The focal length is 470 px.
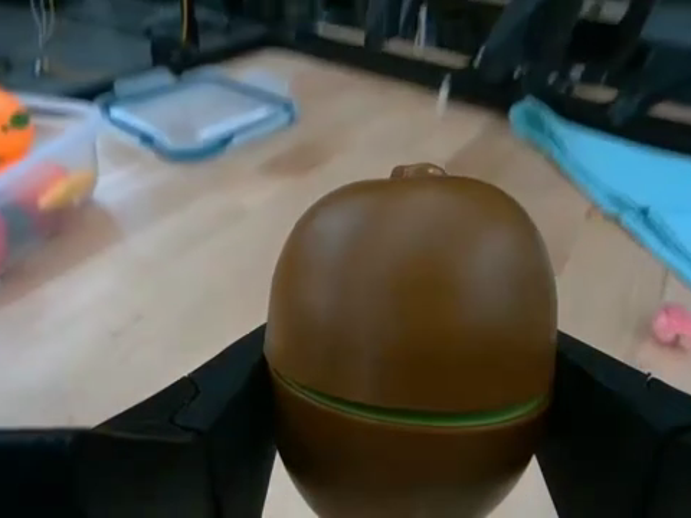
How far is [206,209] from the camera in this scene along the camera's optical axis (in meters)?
0.38

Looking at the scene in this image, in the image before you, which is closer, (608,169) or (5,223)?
(5,223)

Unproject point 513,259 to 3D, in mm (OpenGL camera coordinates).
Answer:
(23, 0, -64)

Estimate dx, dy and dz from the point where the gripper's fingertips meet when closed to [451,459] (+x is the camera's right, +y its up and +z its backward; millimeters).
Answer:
(5, -8, 44)

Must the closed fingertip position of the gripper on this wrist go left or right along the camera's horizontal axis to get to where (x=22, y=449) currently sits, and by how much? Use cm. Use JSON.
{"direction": "left", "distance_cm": 3.4}

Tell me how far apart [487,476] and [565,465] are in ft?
0.05

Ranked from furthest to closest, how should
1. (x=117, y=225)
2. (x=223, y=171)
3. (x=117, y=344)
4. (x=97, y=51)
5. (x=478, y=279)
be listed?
(x=97, y=51) > (x=223, y=171) > (x=117, y=225) > (x=117, y=344) > (x=478, y=279)

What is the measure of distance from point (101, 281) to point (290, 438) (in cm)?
28.1

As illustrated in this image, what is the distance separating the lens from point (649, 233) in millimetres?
382

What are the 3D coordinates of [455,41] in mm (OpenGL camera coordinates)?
(214, 424, -906)

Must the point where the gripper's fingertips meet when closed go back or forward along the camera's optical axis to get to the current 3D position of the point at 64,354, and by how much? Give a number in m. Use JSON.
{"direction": "forward", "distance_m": 0.153}

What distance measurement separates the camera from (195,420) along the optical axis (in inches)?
2.40

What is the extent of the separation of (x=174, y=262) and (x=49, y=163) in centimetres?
10.4

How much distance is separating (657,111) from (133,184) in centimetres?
58.0

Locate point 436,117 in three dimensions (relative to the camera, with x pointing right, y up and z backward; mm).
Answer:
(109, 169, -557)

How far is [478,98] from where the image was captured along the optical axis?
591 mm

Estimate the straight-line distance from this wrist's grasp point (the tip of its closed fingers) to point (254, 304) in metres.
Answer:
0.21

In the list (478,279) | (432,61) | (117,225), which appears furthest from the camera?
(432,61)

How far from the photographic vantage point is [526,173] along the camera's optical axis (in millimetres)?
463

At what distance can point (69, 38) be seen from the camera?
335.1 cm

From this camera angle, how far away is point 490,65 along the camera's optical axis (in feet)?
1.94

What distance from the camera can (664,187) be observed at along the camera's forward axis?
43.4 cm

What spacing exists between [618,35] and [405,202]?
252 mm

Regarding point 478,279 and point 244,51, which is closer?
point 478,279

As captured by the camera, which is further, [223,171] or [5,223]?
[223,171]

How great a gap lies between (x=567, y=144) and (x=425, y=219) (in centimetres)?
49.3

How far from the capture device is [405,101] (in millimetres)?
592
